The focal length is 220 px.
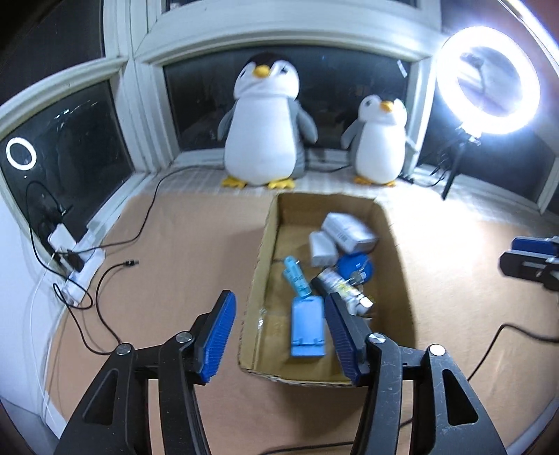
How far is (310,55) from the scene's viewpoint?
0.36 m

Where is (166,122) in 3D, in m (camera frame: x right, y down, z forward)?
(-0.323, -0.328, 0.482)

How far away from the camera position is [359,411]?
0.17 meters

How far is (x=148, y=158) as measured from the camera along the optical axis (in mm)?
505

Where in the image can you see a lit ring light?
(487, 80)

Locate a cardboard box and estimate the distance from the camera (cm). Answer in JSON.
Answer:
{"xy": [265, 241], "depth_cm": 27.2}

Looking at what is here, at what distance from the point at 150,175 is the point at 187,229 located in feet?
1.03

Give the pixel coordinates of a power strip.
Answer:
[85,269]

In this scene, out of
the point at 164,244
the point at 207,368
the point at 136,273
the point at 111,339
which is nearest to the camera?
the point at 207,368

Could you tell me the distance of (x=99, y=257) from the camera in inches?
12.22

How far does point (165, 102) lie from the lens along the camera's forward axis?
0.45 metres

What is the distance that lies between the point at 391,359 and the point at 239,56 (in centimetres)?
58.4

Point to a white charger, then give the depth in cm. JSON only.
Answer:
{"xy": [321, 245], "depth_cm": 29.5}

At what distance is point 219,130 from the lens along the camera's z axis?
427 mm

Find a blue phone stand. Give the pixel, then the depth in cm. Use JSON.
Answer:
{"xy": [307, 325], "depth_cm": 23.5}

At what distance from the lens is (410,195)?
1.434 feet

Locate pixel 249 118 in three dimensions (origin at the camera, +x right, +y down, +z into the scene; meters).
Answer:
(-0.062, -0.235, 0.374)

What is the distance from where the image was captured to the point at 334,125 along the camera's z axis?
0.49m

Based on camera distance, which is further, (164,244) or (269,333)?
(164,244)

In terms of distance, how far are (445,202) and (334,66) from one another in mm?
426

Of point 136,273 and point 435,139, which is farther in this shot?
point 435,139

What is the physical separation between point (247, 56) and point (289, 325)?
55.6 cm
